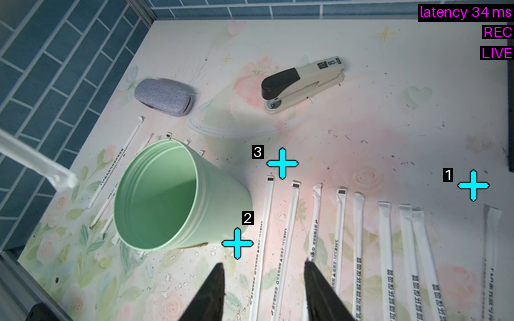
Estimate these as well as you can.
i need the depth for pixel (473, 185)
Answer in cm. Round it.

24 centimetres

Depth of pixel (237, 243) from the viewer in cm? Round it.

30 centimetres

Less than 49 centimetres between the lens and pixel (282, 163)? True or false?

true

